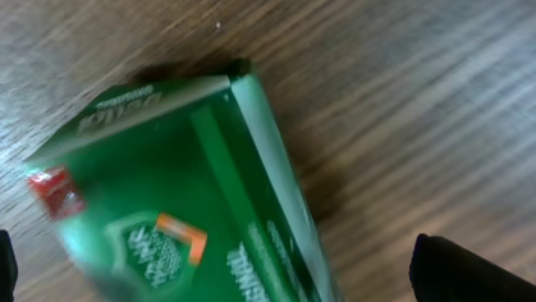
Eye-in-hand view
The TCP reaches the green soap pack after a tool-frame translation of 1.2 centimeters left, 1.9 centimeters up and 0.0 centimeters back.
